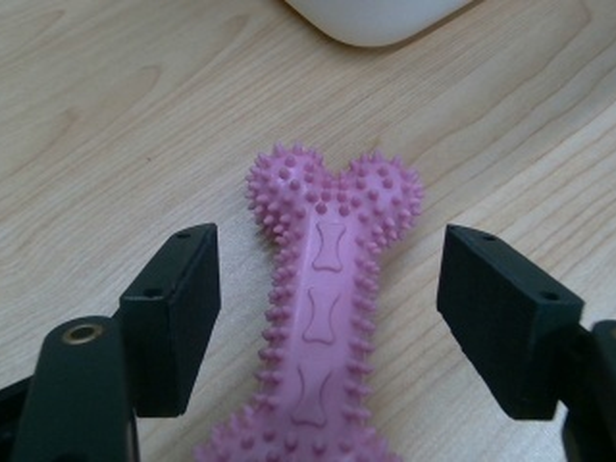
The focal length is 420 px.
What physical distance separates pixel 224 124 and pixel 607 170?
6.10 inches

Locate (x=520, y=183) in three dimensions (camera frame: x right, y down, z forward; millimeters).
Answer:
(83, -18, 166)

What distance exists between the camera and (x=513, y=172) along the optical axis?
0.552 ft

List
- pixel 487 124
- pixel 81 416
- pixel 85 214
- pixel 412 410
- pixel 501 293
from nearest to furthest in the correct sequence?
pixel 81 416, pixel 501 293, pixel 412 410, pixel 85 214, pixel 487 124

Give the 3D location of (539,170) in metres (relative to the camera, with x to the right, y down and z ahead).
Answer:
(0.092, -0.024, 0.169)

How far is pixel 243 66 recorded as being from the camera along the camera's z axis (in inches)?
7.38

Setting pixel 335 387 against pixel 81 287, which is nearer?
pixel 335 387

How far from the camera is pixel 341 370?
109mm

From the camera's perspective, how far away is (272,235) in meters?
0.14

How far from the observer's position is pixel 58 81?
18.1 cm

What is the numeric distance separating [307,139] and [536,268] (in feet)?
0.36

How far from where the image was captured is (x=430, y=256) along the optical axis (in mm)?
154

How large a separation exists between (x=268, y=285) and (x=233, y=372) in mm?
31

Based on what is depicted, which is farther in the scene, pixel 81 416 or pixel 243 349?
pixel 243 349

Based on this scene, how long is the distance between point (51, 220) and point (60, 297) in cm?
3.2

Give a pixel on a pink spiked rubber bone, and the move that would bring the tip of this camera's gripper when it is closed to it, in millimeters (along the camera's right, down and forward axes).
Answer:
(320, 318), offset (-2, 16, 0)

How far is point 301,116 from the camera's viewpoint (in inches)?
6.99

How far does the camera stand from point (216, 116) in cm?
17.6
